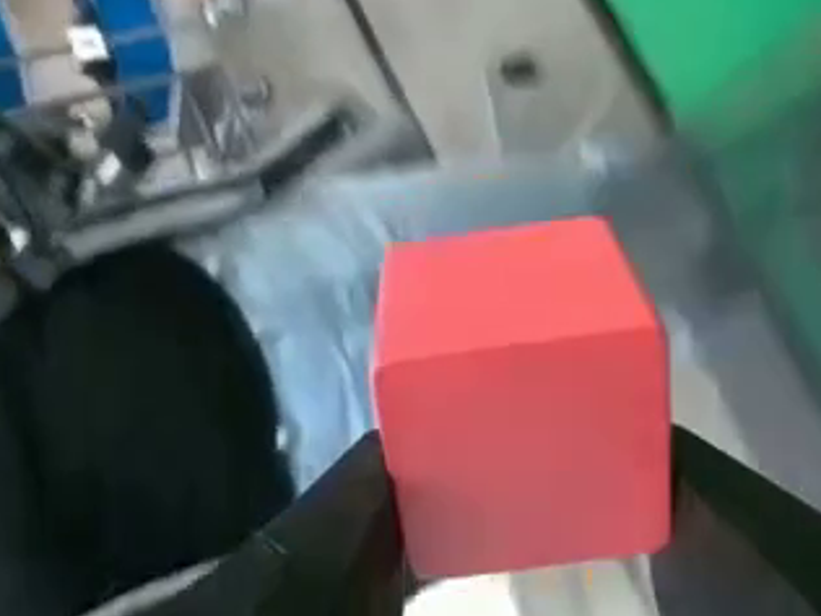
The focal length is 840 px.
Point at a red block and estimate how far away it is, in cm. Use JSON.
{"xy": [520, 352], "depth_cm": 8.9}
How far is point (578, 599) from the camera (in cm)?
229.9
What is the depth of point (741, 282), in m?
0.288
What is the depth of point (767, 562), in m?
0.069
